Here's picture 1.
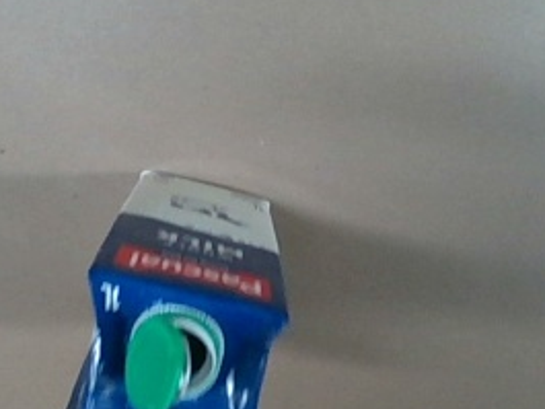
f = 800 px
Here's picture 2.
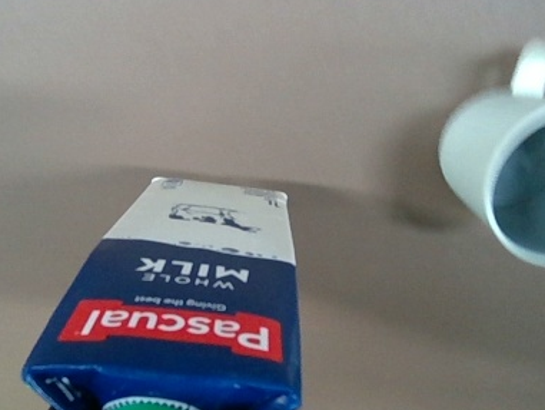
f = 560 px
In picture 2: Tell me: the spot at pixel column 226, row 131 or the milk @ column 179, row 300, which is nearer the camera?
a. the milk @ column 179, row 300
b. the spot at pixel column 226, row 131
a.
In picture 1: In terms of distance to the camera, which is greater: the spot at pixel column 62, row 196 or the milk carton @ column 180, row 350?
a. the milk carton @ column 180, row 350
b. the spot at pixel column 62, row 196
b.
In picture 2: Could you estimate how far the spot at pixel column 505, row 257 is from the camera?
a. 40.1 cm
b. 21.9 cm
a.
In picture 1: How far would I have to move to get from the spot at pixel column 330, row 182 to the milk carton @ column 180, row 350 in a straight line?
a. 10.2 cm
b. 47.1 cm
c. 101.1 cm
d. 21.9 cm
d.
